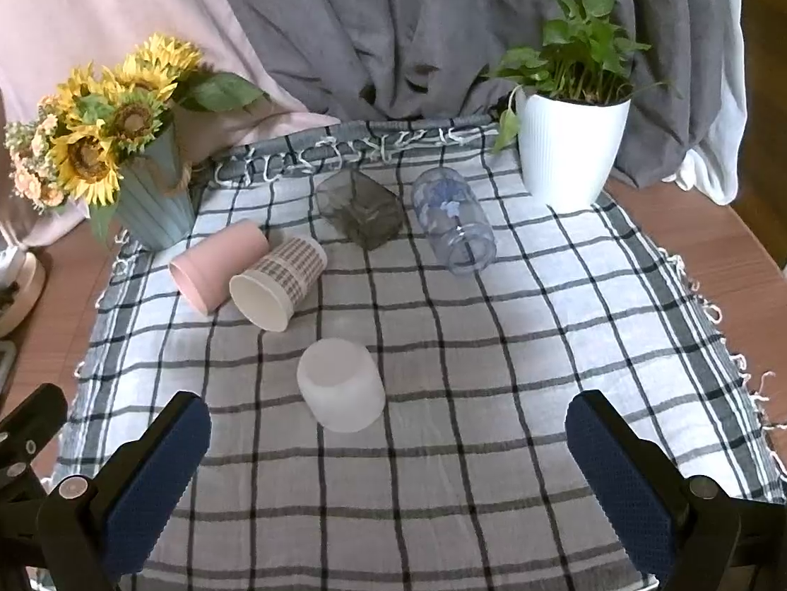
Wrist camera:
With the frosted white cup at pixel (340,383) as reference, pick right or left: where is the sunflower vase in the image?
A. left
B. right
A. left
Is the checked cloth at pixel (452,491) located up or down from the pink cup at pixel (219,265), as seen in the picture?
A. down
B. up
A. down
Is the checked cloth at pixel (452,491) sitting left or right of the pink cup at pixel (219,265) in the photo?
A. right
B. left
A. right
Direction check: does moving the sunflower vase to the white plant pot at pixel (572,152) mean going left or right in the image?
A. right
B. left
A. right
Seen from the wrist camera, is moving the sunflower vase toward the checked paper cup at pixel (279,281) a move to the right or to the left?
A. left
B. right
B. right
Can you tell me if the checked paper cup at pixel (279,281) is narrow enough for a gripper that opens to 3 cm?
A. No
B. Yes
A. No
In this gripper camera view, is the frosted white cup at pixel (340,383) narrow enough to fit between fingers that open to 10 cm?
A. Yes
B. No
A. Yes
